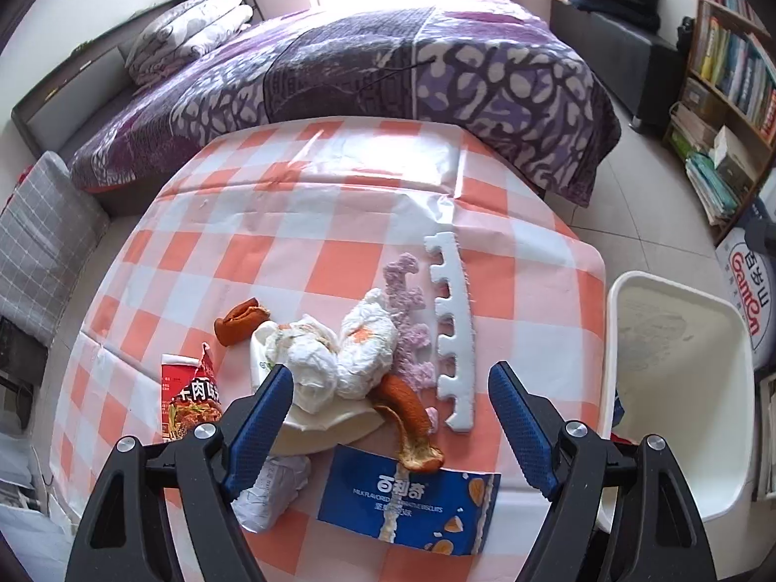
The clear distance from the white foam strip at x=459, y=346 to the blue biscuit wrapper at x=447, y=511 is 2.6 centimeters.
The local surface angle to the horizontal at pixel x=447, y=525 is 2°.
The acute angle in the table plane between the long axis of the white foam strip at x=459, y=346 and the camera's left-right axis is 89°.
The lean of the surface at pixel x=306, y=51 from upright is 84°.
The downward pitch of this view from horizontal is 60°.
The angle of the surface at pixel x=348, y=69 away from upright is 36°.
